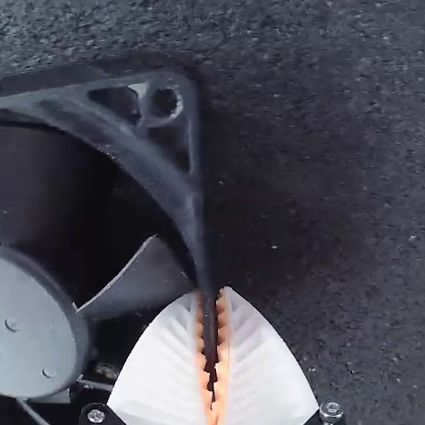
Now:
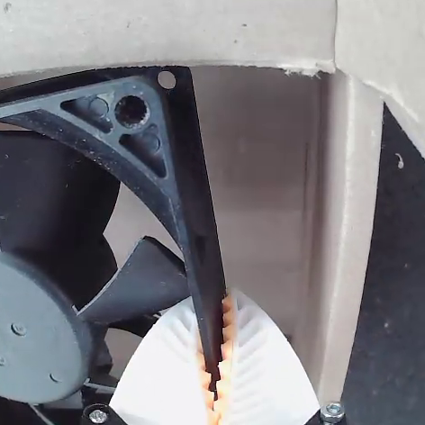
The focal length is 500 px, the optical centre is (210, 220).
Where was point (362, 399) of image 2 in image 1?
out of view
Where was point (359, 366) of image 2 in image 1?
out of view
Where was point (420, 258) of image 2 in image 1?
out of view
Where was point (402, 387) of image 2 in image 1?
out of view
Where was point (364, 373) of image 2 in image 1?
out of view
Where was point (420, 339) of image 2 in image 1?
out of view
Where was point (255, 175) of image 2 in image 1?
out of view
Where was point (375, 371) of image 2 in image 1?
out of view
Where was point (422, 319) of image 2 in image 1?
out of view
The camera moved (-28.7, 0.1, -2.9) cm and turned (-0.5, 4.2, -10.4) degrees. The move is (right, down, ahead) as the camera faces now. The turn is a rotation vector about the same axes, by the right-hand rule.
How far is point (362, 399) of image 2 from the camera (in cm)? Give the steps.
In image 1: out of view, so can't triangulate
Estimated depth ≈ 21.5 cm
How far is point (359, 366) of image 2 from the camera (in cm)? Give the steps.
In image 1: out of view, so can't triangulate
Estimated depth ≈ 20.7 cm
